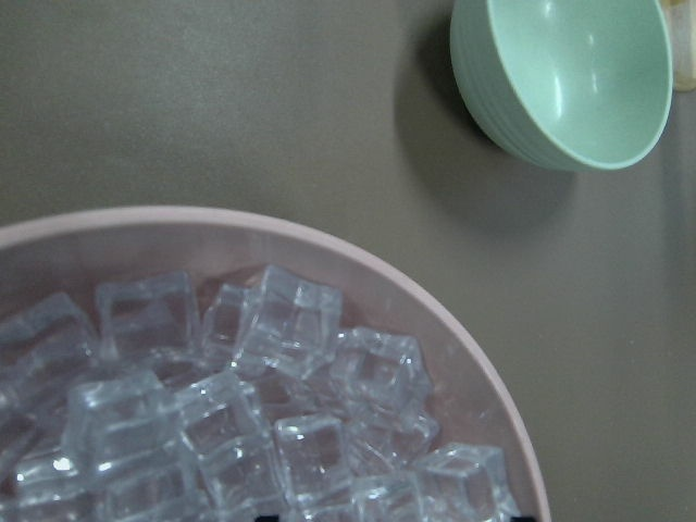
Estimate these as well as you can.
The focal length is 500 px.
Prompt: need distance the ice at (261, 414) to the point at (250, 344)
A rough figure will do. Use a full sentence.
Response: Taking depth into account, the ice at (261, 414) and the point at (250, 344) are 24 mm apart.

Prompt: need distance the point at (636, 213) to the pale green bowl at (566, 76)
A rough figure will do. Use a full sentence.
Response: Taking depth into account, the point at (636, 213) and the pale green bowl at (566, 76) are 110 mm apart.

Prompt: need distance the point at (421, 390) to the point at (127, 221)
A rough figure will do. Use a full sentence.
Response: Taking depth into account, the point at (421, 390) and the point at (127, 221) are 125 mm apart.

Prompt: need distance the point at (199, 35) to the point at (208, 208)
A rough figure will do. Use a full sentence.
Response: Taking depth into account, the point at (199, 35) and the point at (208, 208) are 74 mm apart.

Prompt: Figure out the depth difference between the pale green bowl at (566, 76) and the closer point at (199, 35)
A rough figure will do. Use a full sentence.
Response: The camera's distance to the pale green bowl at (566, 76) is greater than its distance to the point at (199, 35) by 90 mm.

